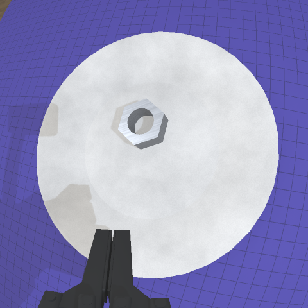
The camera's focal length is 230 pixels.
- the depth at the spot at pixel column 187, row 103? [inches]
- The camera is 8.7 in from the spot at pixel column 187, row 103.
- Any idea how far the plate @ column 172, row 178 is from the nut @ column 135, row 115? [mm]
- Looks like 68 mm.
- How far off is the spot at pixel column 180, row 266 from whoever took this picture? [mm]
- That's 177 mm.
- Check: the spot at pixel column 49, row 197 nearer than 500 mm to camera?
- yes
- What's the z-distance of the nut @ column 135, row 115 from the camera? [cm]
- It's about 21.9 cm away.
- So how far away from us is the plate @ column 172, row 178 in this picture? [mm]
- The plate @ column 172, row 178 sits about 211 mm away.
